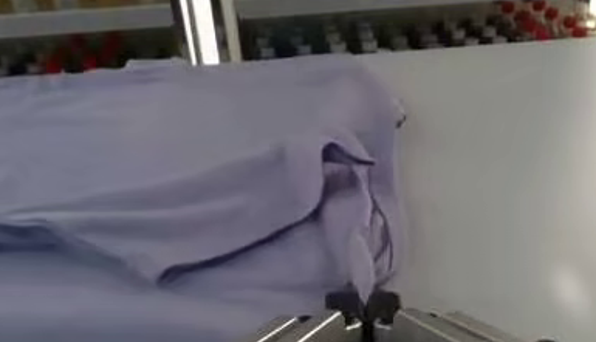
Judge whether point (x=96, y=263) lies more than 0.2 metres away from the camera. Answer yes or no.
Yes
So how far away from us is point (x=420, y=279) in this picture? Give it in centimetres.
23.5
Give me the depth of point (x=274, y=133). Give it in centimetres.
34.7
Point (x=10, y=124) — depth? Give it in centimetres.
38.5
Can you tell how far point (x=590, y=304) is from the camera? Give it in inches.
8.4
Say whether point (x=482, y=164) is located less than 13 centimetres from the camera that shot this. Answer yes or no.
No
